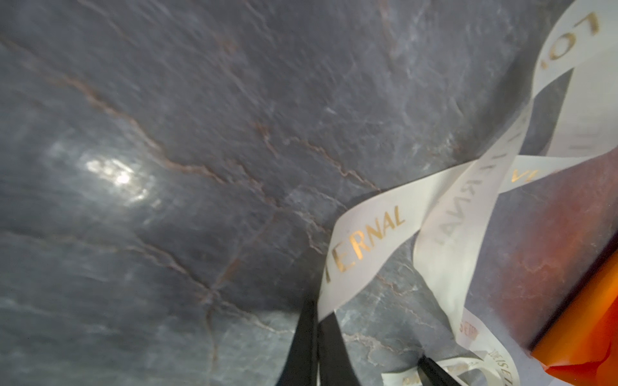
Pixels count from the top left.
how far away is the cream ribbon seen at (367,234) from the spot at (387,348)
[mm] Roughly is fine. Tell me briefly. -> Estimated: 95 mm.
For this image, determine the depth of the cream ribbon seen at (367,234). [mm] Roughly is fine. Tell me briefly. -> 96 mm from the camera.
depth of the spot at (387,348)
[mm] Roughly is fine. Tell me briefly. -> The camera is 143 mm from the spot at (387,348).
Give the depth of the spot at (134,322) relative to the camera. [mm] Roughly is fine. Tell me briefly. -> Looks like 71 mm.
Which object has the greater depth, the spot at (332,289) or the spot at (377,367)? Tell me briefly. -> The spot at (377,367) is deeper.
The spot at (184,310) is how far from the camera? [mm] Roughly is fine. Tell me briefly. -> It's 76 mm away.
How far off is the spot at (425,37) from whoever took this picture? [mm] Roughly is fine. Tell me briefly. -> I'd say 77 mm.
